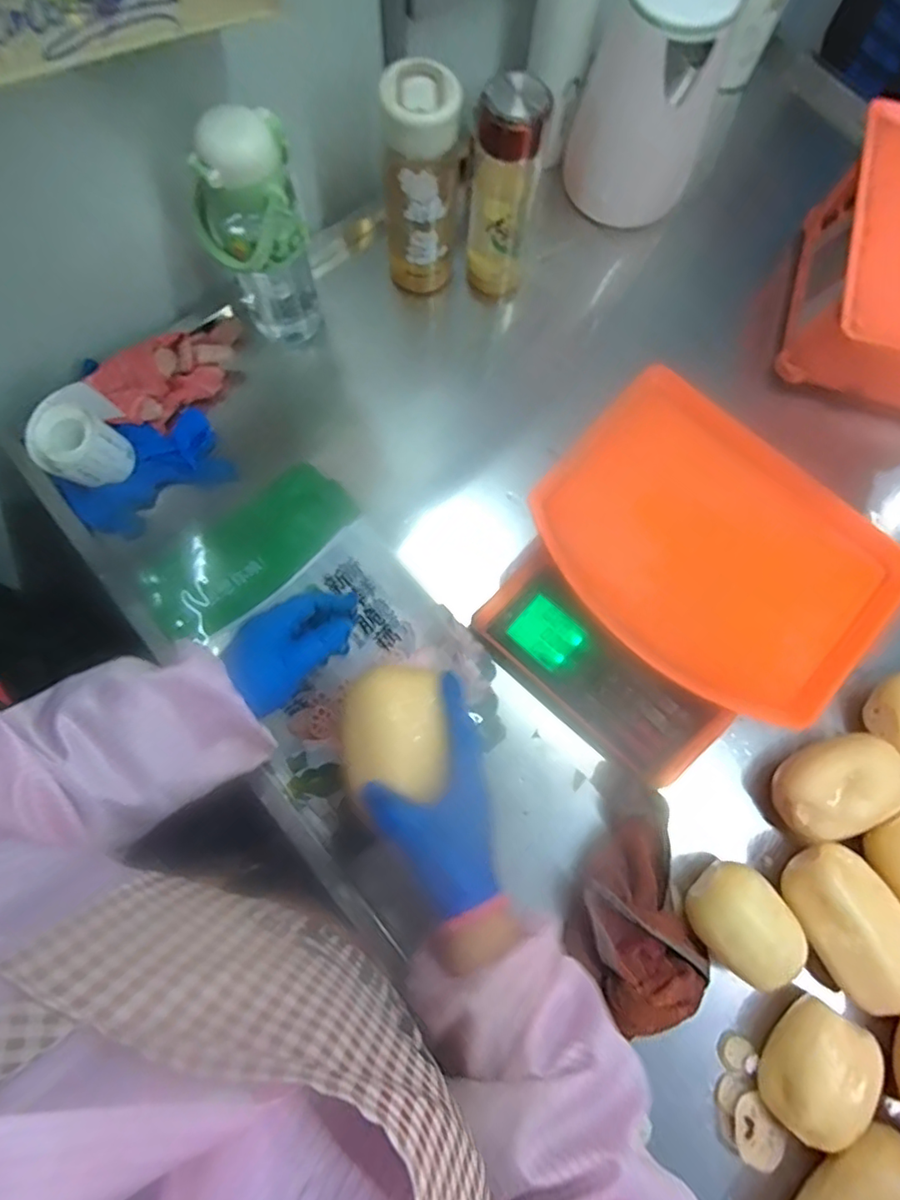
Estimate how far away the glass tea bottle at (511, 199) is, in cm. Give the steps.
Opposite edges: (520, 70), (477, 294)
Physical span ≈ 23.9 cm
Apparent span = √((520 - 477)² + (294 - 70)²) = 228 px
Focal length ≈ 600 px
Depth = focal length · physical span / apparent span = 600 · 23.9 / 228 = 62.9 cm
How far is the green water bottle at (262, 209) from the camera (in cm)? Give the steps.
Opposite edges: (221, 105), (279, 341)
Physical span ≈ 23.9 cm
Apparent span = √((279 - 221)² + (341 - 105)²) = 243 px
Depth = focal length · physical span / apparent span = 600 · 23.9 / 243 = 59.0 cm
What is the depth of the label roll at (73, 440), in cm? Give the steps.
Opposite edges: (24, 447), (132, 447)
Physical span ≈ 10.8 cm
Apparent span = 132 - 24 = 108 px
Depth = focal length · physical span / apparent span = 600 · 10.8 / 108 = 60.0 cm
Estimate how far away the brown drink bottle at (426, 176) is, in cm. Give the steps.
Opposite edges: (420, 57), (426, 295)
Physical span ≈ 24.7 cm
Apparent span = √((426 - 420)² + (295 - 57)²) = 238 px
Depth = focal length · physical span / apparent span = 600 · 24.7 / 238 = 62.3 cm
